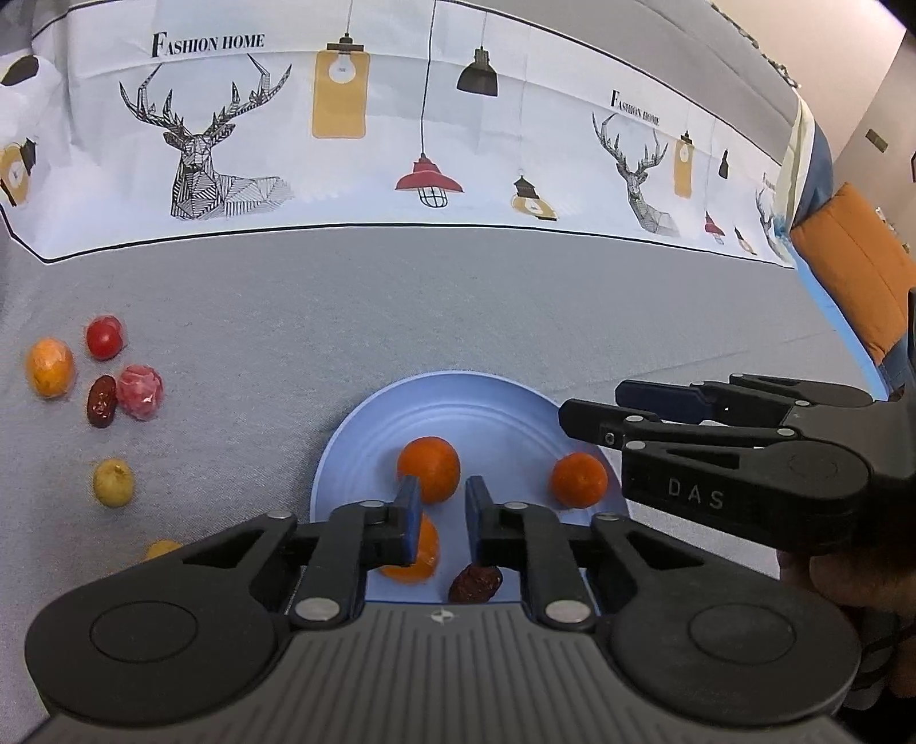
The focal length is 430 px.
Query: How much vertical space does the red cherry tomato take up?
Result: Its top is 1.1 inches up.
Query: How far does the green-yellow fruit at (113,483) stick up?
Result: I'd say 1.0 inches.
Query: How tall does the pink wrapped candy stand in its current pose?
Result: I'd say 1.1 inches.
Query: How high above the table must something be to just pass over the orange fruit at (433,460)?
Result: Its top is 1.3 inches up.
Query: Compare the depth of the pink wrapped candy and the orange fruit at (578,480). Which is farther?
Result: The orange fruit is deeper.
